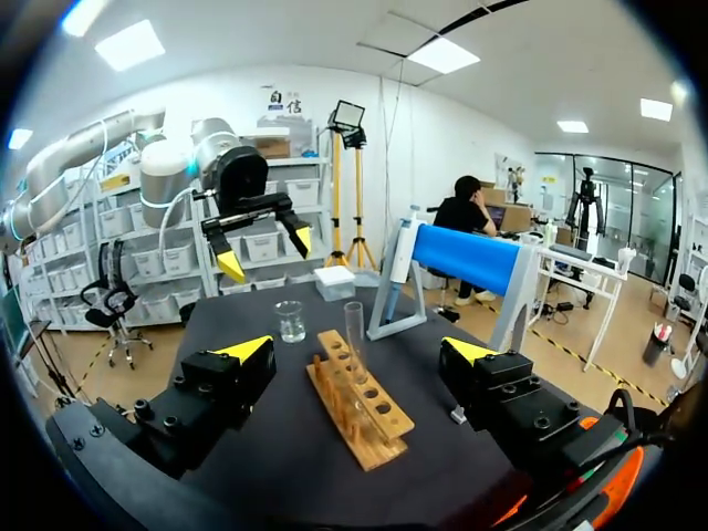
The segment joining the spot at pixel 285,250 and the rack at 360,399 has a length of 1.8 meters.
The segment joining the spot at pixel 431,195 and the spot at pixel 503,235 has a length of 1.5 meters.
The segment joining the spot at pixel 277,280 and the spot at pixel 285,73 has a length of 2.3 meters.
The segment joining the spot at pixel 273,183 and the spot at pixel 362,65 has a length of 1.8 meters.
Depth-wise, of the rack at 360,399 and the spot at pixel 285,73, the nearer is the rack at 360,399.
